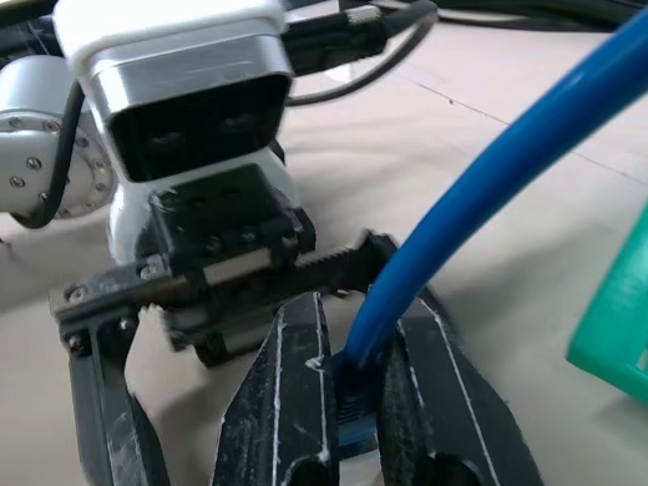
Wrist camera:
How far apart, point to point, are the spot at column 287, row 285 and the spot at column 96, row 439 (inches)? 2.5
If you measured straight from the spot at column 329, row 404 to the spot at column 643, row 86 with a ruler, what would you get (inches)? 2.0
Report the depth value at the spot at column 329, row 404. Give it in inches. 2.5
